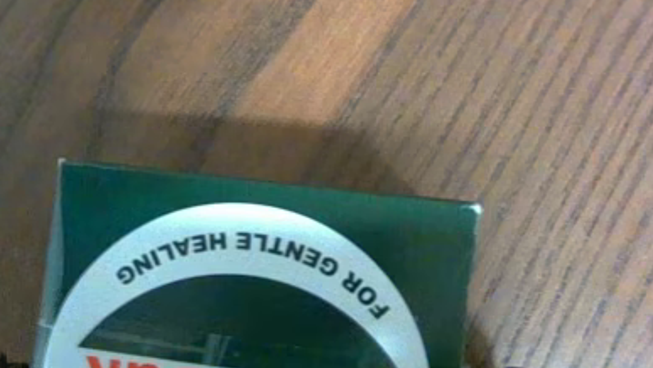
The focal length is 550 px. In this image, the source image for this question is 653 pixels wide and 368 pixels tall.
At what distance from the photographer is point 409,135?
0.347 feet

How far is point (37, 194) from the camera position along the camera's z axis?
0.10 meters

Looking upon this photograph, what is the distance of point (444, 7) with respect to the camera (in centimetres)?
10.9

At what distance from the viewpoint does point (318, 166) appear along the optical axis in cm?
10.4

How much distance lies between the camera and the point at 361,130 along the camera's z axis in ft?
0.35

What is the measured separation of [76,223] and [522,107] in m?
0.08

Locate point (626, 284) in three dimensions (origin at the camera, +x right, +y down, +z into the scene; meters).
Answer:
(0.054, 0.018, 0.104)

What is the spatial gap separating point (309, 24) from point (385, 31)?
0.01 m

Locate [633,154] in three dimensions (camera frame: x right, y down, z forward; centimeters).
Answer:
(5.6, -0.5, 10.7)

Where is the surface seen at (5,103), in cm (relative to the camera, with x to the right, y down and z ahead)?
(-6.4, -1.6, 10.3)

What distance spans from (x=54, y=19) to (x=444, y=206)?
84mm

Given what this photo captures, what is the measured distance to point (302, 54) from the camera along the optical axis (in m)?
0.11

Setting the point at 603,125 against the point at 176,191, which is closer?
the point at 176,191

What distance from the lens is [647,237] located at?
10.5 cm

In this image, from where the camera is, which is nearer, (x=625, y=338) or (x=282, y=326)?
(x=282, y=326)

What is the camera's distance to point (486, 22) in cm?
10.9

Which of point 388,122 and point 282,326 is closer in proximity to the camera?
point 282,326

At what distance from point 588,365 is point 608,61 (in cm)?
5.6

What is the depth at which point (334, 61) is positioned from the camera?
10.7 cm

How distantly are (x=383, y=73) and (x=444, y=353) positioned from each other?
54 millimetres
